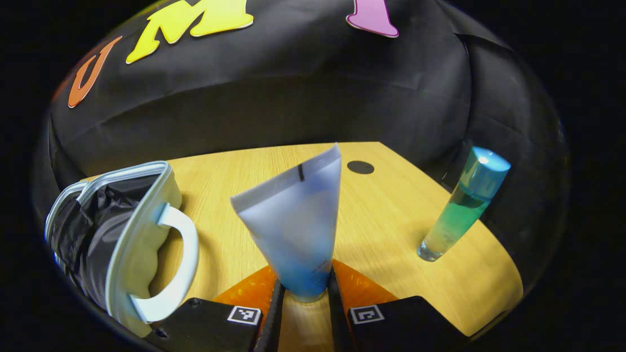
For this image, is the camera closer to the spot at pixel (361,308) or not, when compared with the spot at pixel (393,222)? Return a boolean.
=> True
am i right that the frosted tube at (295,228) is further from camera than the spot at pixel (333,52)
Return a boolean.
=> False
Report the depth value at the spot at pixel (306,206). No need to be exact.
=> Approximately 0.06m.
